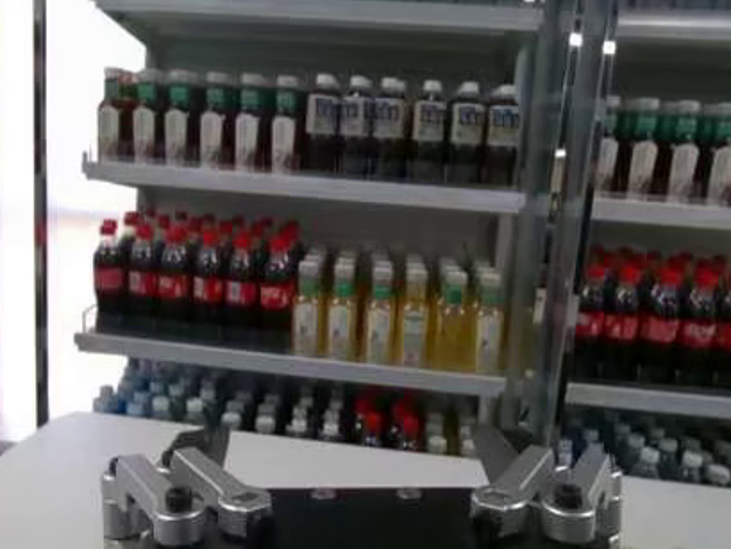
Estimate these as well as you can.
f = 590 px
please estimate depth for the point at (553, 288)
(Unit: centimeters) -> around 104.4 cm
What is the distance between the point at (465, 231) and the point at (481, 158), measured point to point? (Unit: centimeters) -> around 33.4 cm
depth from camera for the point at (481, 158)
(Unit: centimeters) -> around 119.7 cm
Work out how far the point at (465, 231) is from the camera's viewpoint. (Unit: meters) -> around 1.507 m
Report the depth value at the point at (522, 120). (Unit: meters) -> around 1.178 m
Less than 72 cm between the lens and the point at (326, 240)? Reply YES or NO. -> NO
